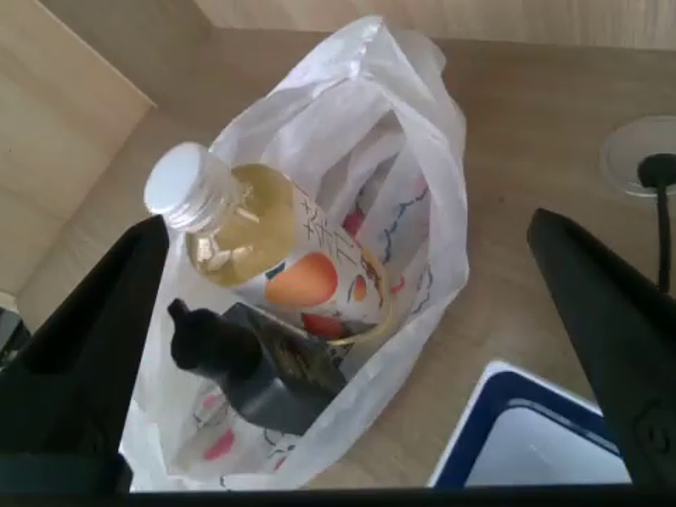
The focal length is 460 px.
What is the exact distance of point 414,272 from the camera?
1.083 feet

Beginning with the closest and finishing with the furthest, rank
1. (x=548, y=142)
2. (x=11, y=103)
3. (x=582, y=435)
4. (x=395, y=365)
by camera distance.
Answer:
(x=582, y=435) < (x=395, y=365) < (x=548, y=142) < (x=11, y=103)

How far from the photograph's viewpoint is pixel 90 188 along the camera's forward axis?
2.016 ft

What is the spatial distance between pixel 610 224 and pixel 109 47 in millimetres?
569

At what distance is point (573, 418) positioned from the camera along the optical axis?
197 mm

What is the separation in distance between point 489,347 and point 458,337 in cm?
2.0

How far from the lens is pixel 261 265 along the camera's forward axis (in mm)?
224

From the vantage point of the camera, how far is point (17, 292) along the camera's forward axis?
594mm

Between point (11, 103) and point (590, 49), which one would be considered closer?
point (590, 49)

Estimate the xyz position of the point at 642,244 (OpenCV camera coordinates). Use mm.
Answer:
(178, -5, 281)

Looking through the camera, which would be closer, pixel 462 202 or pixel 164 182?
pixel 164 182

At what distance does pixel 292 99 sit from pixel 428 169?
0.127m

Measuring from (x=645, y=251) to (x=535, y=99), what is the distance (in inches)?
5.70

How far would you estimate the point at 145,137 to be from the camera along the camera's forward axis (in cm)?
60.9

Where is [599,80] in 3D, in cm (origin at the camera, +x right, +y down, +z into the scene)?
(18.8, -12.5, 34.4)

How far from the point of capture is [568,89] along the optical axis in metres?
0.352

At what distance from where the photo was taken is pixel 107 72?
0.572 metres

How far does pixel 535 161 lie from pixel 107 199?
1.665ft

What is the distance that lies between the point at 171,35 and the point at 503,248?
517 mm

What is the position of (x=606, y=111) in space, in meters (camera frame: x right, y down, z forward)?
(0.186, -0.099, 0.331)

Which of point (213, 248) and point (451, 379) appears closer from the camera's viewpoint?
point (213, 248)

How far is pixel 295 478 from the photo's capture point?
0.252 metres

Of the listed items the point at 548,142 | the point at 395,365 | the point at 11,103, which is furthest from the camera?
the point at 11,103
